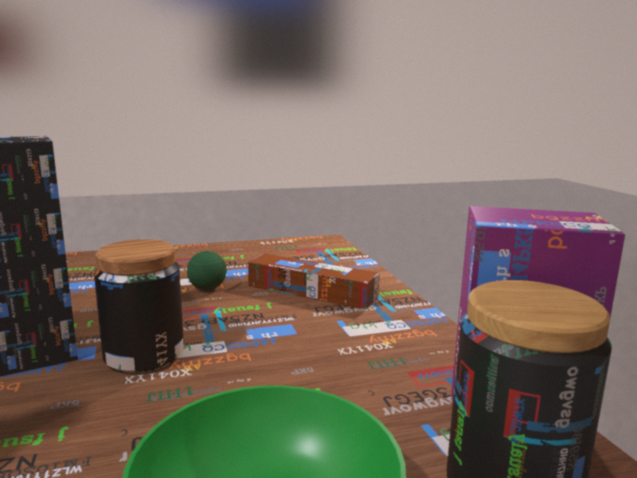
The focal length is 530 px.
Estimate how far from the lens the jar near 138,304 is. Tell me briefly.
About 0.485 m.
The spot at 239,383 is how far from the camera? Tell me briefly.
0.493 m.
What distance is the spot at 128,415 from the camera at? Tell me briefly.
Approximately 0.442 m.
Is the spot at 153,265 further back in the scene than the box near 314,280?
No
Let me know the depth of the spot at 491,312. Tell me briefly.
It's roughly 0.312 m from the lens.
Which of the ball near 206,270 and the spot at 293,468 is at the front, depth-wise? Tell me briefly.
The spot at 293,468 is closest.
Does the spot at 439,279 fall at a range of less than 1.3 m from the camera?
No
